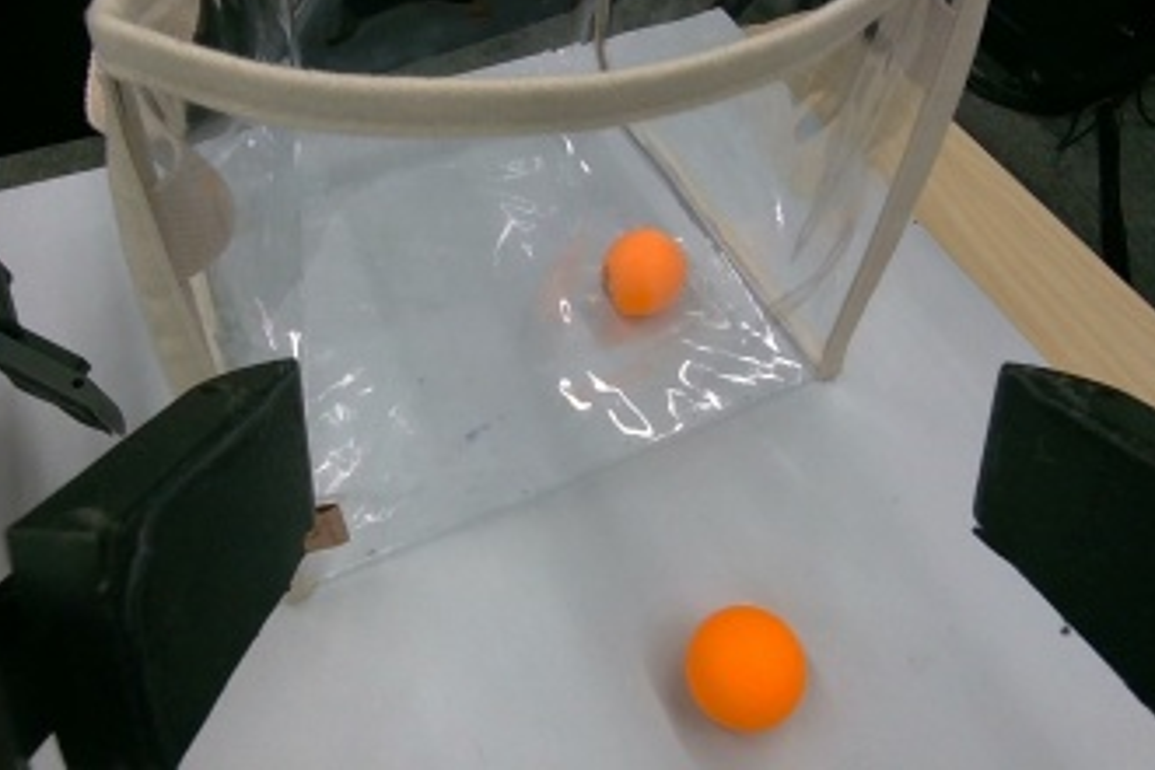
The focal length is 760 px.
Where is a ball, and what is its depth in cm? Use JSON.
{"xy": [747, 666], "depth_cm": 24.3}
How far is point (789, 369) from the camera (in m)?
0.346
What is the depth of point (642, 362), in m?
0.345
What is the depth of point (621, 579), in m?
0.291
